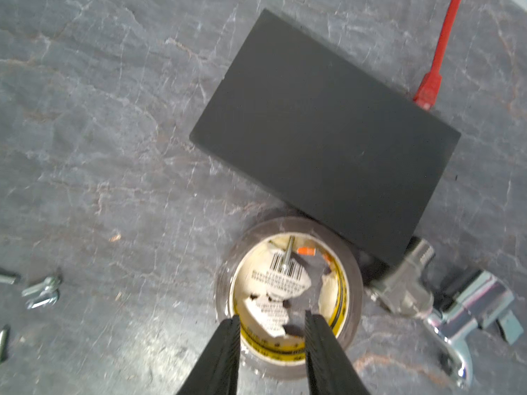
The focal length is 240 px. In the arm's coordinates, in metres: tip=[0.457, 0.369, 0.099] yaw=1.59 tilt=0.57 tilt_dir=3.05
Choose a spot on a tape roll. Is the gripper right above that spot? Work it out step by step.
Tape roll: pixel (253, 287)
Spot straight below the gripper: (267, 289)
Error right in the image ~ -0.009 m
Error up in the image ~ 0.001 m
Image right, in the arm's axes = (cos(yaw), sin(yaw)) = (cos(1.59), sin(1.59)) = (-0.019, 1.000)
Image up, in the arm's axes = (-sin(yaw), cos(yaw)) = (-1.000, -0.019)
Move = error right * image right + error up * image up = -0.009 * (-0.019, 1.000) + 0.001 * (-1.000, -0.019) = (-0.001, -0.009) m
Goal = tip + move = (0.457, 0.369) + (-0.001, -0.009) = (0.456, 0.360) m
Distance to move = sqrt((-0.001)**2 + (-0.009)**2) = 0.009 m
Lined up (within 0.02 m)? 0.009 < 0.02, so yes
